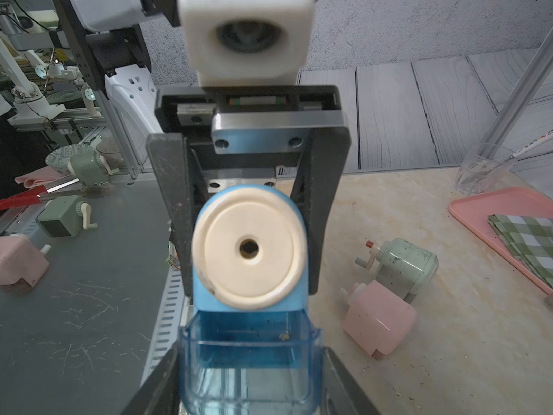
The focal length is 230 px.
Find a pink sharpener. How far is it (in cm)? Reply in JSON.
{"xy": [379, 320], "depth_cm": 27.7}
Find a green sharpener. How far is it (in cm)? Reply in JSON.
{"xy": [64, 217], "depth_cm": 47.7}
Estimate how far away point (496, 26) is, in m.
0.498
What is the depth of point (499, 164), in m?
0.492
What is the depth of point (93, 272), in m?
0.433
